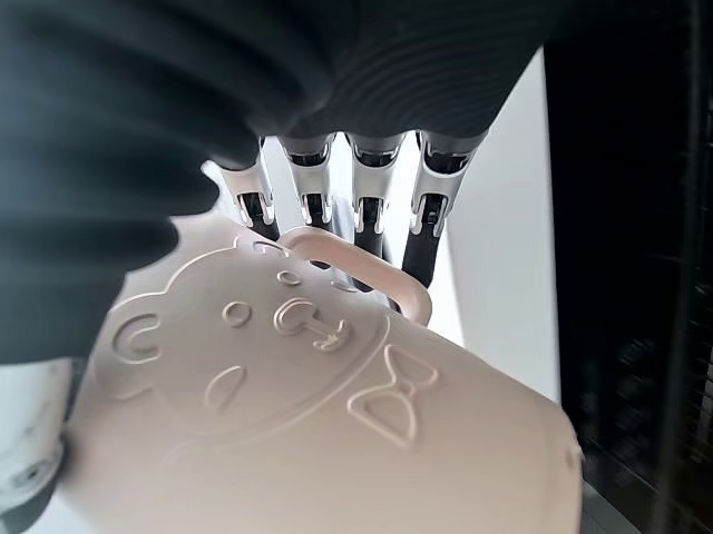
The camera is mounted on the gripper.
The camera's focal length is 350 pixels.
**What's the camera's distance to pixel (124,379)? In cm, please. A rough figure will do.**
~7 cm

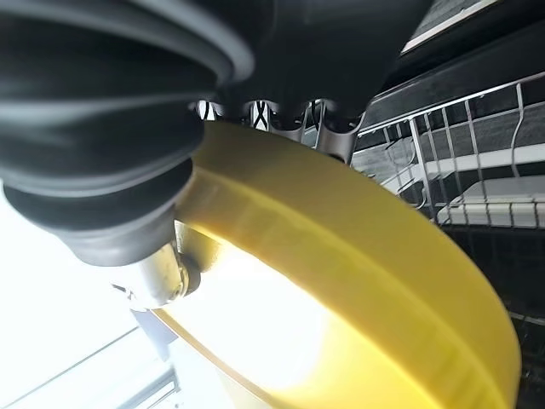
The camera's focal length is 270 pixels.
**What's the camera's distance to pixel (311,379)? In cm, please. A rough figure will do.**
~21 cm

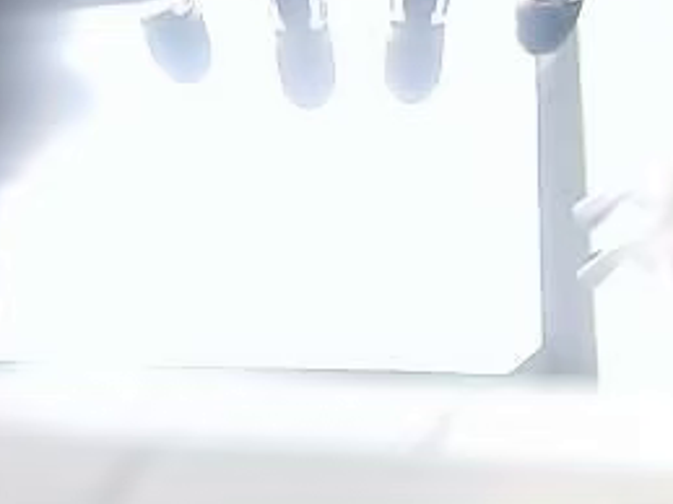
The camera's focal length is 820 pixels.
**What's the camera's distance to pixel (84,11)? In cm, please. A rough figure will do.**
~6 cm

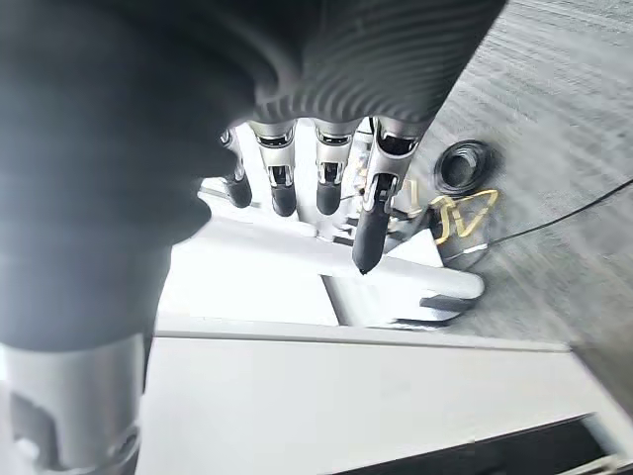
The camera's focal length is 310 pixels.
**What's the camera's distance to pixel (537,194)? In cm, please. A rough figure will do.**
~70 cm

